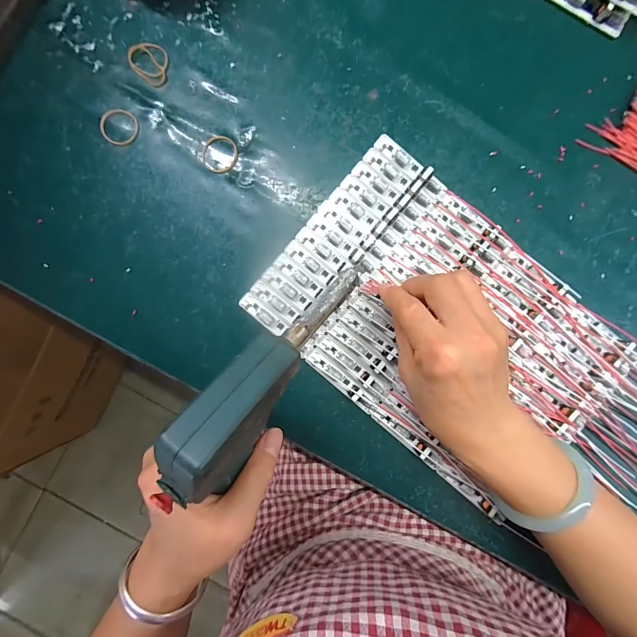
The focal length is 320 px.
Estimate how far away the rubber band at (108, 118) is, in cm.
27.6
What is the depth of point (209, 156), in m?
0.275
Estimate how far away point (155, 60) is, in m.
0.274
